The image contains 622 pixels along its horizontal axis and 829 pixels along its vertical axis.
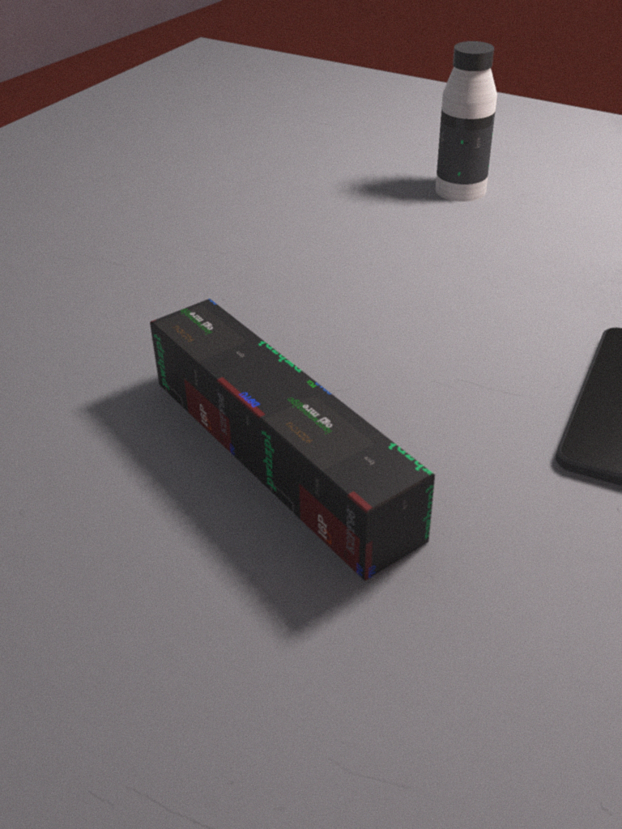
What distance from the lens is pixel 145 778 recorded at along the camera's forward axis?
1.189ft

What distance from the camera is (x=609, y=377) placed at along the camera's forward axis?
1.800 feet

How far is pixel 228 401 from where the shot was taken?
0.485m

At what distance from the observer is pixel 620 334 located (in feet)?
1.915

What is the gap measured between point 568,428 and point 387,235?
25.9cm

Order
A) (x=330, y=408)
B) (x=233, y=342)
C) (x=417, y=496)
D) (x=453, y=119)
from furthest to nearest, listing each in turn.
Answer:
(x=453, y=119) → (x=233, y=342) → (x=330, y=408) → (x=417, y=496)

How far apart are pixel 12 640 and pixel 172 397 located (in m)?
0.185

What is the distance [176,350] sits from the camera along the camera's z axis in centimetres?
51.7

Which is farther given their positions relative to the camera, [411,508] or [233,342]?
[233,342]

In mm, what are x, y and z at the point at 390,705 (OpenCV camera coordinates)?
(34, 123, 386)

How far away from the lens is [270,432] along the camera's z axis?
459 millimetres

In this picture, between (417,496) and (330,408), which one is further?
(330,408)

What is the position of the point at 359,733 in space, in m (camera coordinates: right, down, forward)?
(0.020, 0.132, 0.376)

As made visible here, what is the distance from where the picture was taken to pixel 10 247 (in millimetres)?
703

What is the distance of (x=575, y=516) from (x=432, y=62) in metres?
3.711

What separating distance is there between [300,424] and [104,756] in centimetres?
17.8

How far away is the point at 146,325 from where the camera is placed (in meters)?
0.616
